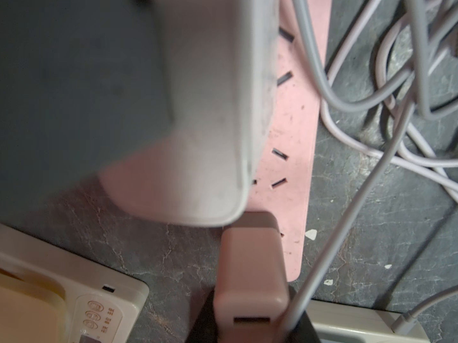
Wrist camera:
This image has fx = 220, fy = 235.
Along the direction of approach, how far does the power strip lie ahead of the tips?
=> 25 mm ahead.
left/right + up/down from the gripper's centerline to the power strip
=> 17 mm to the right and 55 mm up, roughly.
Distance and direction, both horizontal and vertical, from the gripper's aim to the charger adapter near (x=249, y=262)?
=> About 0 mm to the left and 25 mm up.
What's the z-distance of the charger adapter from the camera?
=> Close to 81 mm.
